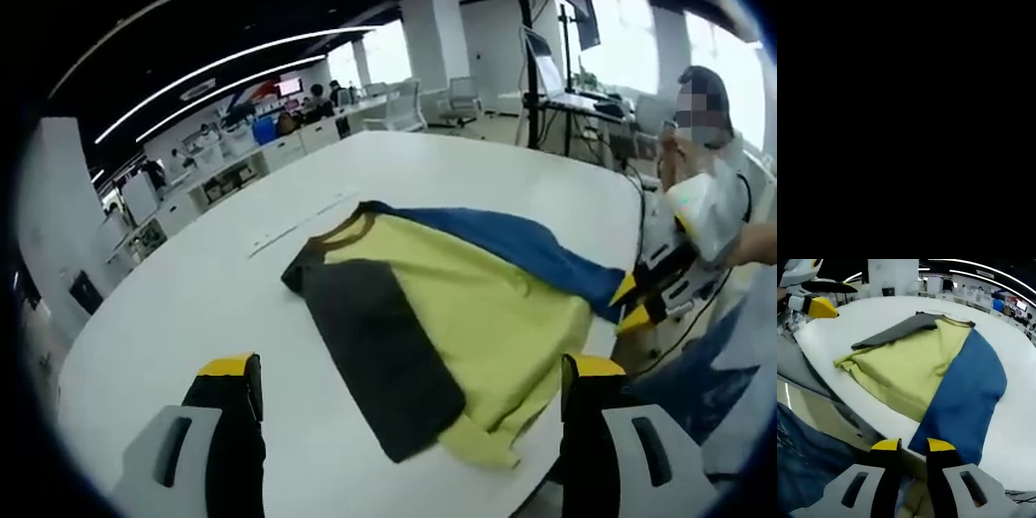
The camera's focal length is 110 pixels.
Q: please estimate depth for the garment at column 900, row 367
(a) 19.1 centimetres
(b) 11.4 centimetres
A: a
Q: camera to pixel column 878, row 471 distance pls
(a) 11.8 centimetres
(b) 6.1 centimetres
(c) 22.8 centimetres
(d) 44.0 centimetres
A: b
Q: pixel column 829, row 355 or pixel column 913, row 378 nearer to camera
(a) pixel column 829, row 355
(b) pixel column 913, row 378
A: b
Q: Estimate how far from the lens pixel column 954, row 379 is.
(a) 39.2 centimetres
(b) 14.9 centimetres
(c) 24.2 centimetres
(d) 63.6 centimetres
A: b
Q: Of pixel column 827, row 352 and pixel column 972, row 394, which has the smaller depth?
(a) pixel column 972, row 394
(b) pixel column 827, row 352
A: a
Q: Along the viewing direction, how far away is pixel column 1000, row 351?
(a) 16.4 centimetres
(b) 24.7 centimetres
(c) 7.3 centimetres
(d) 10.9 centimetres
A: b
